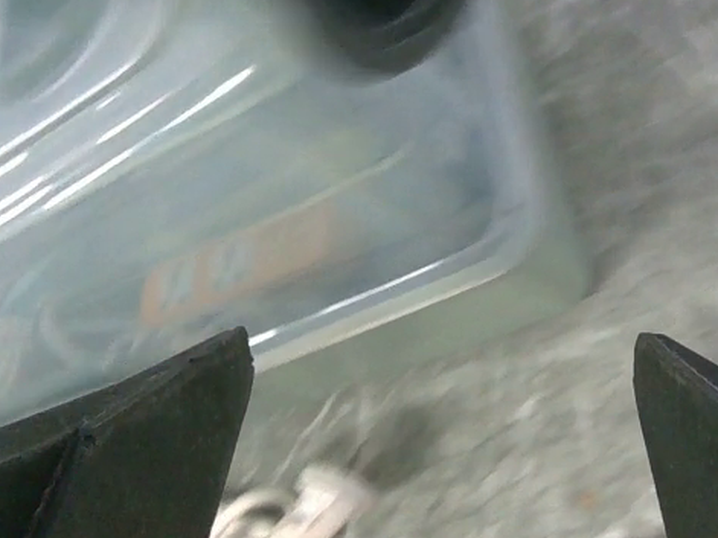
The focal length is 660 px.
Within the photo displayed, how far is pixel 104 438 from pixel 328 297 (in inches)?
5.51

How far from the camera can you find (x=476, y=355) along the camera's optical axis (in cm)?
32.7

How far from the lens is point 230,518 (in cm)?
38.4

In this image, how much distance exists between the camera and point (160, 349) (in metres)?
0.263

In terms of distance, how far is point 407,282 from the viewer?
0.724 feet

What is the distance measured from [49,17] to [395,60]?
123 millimetres

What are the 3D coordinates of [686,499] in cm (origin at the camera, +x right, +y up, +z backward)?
(5.6, -4.0, -10.6)

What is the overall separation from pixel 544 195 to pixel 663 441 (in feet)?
0.345

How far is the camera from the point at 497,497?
300mm

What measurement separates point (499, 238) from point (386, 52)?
0.343 feet

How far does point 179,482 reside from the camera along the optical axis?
12.1 centimetres

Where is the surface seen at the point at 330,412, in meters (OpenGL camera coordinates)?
(-0.015, -0.079, -0.373)

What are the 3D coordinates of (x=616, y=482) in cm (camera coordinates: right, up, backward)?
(11.0, -9.2, -26.9)

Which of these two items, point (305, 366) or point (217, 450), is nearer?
point (217, 450)

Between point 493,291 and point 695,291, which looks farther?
point 695,291

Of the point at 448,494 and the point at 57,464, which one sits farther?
the point at 448,494

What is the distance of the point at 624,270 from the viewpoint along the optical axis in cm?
29.2

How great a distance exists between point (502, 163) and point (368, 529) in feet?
0.702

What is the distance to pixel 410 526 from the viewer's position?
324 mm

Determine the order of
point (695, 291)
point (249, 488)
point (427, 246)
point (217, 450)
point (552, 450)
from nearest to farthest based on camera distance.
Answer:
point (217, 450), point (427, 246), point (695, 291), point (552, 450), point (249, 488)

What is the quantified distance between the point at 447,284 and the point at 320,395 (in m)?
0.172

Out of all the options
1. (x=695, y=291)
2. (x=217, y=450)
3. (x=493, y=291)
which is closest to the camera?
(x=217, y=450)

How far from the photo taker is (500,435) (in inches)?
12.11
